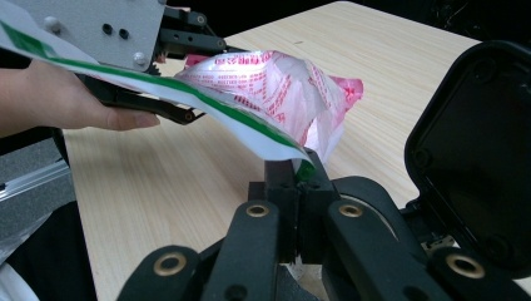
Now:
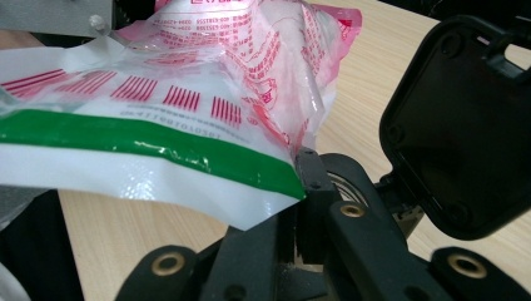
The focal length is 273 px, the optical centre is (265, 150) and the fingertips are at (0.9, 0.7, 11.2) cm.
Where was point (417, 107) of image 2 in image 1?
[447, 131]
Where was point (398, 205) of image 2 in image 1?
[427, 233]
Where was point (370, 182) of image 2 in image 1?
[395, 207]
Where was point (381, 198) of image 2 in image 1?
[407, 225]
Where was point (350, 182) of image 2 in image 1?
[373, 206]
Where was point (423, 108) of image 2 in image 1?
[454, 133]
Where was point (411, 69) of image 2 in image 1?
[440, 92]
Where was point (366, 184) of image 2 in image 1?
[391, 210]
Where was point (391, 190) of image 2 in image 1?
[418, 216]
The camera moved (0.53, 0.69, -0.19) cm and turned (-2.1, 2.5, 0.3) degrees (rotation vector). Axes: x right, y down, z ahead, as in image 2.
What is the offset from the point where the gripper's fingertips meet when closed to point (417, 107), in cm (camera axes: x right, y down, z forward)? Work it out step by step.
Same point in image 1: (447, 131)
Lens distortion: small
With the camera's turn undone = (447, 131) rotated by (2.1, -2.5, -0.3) degrees = (431, 121)
Disparity in x = 431 - 417 = 14 px
Pixels from centre = 431 - 265 = 166 px
Depth = (focal length * move right - pixels from centre * move ahead) / disparity = (273 * 0.53 - 166 * (-0.19)) / 14 = (144.69 - (-31.54)) / 14 = 176.23 / 14 = 12.6 cm
Right of the camera = (x - centre x) * depth / focal length = (417 - 265) * 12.6 / 273 = 7.0 cm
Down from the camera = (y - centre y) * depth / focal length = (107 - 150) * 12.6 / 273 = -2.0 cm
Offset = (right, down, depth) - fingertips = (7.0, -2.0, 12.6) - (0.9, 0.7, 11.2) = (6.1, -2.7, 1.4) cm
Would the fingertips close on that exact spot? no
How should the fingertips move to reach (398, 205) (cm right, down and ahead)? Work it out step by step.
Same point in image 1: (427, 233)
Lens distortion: small
With the camera's turn undone = (427, 233) rotated by (2.1, -2.5, -0.3) degrees = (410, 220)
Disparity in y = 220 - 205 = 15 px
Pixels from centre = 220 - 150 = 70 px
Depth = (focal length * move down - pixels from centre * move ahead) / disparity = (273 * 0.69 - 70 * (-0.19)) / 15 = (188.37 - (-13.3)) / 15 = 201.67 / 15 = 13.4 cm
Right of the camera = (x - centre x) * depth / focal length = (398 - 265) * 13.4 / 273 = 6.5 cm
Down from the camera = (y - centre y) * depth / focal length = (205 - 150) * 13.4 / 273 = 2.7 cm
Offset = (right, down, depth) - fingertips = (6.5, 2.7, 13.4) - (0.9, 0.7, 11.2) = (5.6, 2.0, 2.2) cm
Would the fingertips close on that exact spot? no
